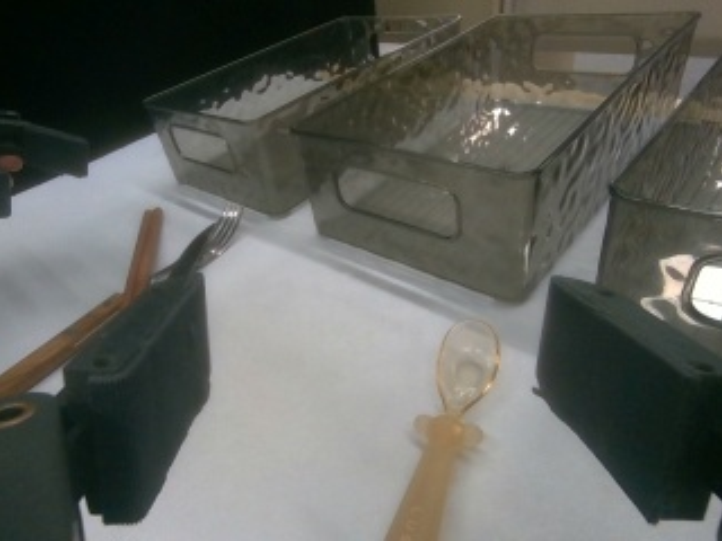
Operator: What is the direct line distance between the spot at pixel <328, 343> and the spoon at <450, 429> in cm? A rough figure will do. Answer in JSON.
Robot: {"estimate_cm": 8}
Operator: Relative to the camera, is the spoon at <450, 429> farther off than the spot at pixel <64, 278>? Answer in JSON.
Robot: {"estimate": false}
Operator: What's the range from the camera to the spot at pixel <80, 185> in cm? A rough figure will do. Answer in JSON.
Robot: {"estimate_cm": 46}
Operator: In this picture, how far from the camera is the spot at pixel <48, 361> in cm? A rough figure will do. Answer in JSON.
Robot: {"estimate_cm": 26}
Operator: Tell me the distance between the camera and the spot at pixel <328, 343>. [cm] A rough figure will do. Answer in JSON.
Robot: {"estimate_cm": 26}
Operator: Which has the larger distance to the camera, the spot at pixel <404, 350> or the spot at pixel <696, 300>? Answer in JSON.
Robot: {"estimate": "spot at pixel <404, 350>"}
